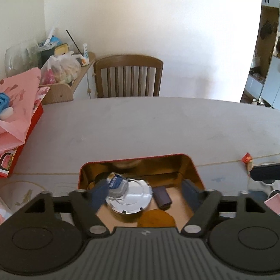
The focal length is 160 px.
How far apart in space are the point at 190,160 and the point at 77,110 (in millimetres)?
385

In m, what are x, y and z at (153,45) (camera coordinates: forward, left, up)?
(0.970, -0.086, 0.647)

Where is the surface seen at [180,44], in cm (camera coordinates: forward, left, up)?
(97.1, -28.2, 67.4)

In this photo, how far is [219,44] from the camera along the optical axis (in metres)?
0.96

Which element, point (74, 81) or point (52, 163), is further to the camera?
point (74, 81)

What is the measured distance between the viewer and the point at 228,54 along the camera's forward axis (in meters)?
1.01

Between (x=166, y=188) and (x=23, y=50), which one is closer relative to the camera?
(x=166, y=188)

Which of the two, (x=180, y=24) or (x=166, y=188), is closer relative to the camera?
(x=166, y=188)

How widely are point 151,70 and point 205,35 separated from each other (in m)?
0.50

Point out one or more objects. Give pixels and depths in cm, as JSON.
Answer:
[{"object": "wooden chair", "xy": [128, 60], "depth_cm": 96.1}, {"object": "small purple box", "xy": [162, 195], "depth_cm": 25.1}, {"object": "shiny round lid", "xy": [135, 199], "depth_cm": 23.7}, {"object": "blue label", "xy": [117, 186], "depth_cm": 23.3}, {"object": "red candy", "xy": [247, 158], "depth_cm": 31.7}]

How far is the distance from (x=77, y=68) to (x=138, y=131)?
0.45m

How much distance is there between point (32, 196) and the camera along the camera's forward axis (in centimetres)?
25.4

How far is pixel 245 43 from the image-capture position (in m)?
0.94

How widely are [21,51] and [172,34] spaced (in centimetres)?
92.3

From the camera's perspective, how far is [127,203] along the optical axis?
0.23m

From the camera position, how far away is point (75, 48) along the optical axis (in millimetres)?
829

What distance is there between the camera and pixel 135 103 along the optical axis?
0.51m

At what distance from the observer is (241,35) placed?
895mm
